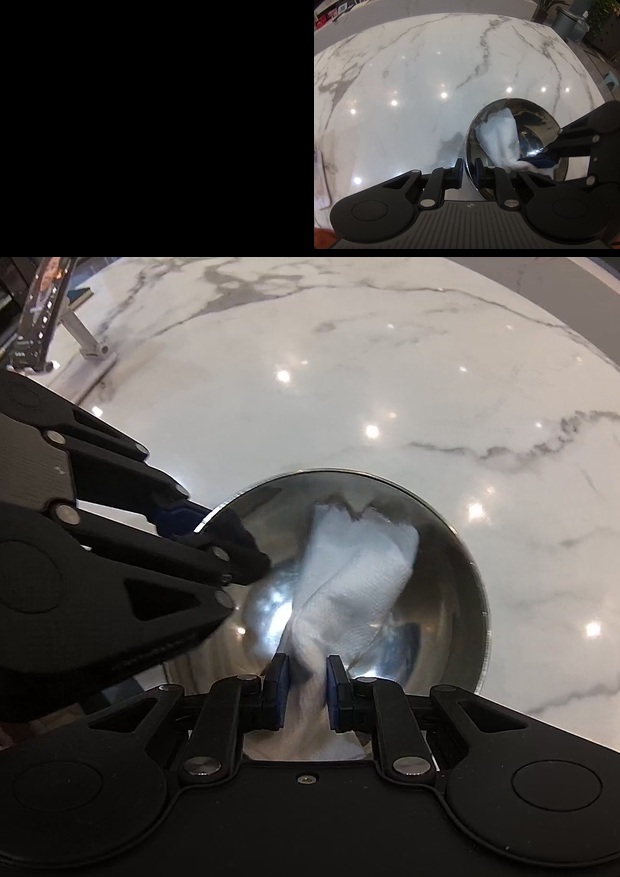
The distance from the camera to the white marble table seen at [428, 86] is 23.5 cm.
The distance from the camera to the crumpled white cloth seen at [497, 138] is 16.5 cm.
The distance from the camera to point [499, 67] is 27.6 cm.
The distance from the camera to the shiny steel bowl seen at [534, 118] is 18.1 cm.
